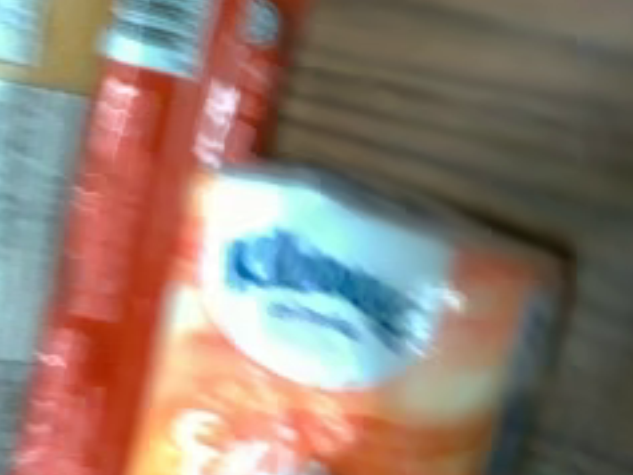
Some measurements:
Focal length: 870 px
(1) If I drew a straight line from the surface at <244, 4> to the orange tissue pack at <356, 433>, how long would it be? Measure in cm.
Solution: 7.0
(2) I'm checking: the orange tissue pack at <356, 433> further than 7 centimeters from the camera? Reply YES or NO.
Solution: YES.
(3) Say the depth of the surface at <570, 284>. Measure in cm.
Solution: 13.4
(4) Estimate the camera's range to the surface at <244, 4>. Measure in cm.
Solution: 14.1
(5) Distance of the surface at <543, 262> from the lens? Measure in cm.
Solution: 13.1
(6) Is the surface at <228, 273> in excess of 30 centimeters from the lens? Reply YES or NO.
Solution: NO.
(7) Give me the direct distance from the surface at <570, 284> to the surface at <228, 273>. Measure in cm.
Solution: 5.1
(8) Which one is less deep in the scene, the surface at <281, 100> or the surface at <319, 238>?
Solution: surface at <319, 238>
